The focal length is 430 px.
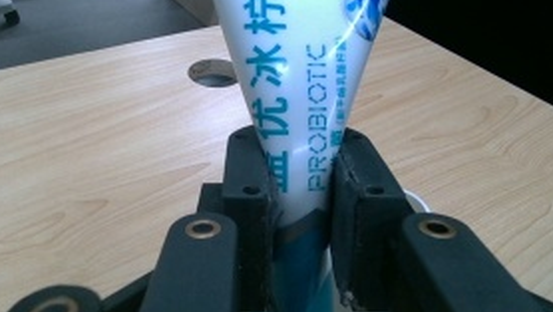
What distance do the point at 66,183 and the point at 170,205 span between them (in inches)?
2.72

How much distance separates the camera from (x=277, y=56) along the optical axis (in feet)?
0.261

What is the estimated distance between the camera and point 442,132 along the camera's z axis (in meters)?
0.353

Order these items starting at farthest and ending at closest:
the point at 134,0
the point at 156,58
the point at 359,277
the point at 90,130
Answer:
the point at 134,0, the point at 156,58, the point at 90,130, the point at 359,277

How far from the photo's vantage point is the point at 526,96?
413 millimetres

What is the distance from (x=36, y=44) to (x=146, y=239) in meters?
1.592

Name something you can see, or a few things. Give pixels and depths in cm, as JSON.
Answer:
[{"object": "white toothpaste tube", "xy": [303, 38], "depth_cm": 7.9}]

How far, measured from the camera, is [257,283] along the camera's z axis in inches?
3.06

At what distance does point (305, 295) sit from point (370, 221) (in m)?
0.024

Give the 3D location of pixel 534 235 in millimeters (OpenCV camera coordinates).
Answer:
(160, 49, 279)

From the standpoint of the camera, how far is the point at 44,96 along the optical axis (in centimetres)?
33.3

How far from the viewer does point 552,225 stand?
0.288 m

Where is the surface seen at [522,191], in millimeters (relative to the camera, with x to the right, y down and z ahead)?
(169, 24, 309)

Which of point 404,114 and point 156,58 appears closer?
point 404,114

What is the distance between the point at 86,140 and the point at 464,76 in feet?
1.148

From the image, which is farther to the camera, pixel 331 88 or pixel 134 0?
pixel 134 0

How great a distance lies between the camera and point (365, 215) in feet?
0.247

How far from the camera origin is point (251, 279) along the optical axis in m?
0.077
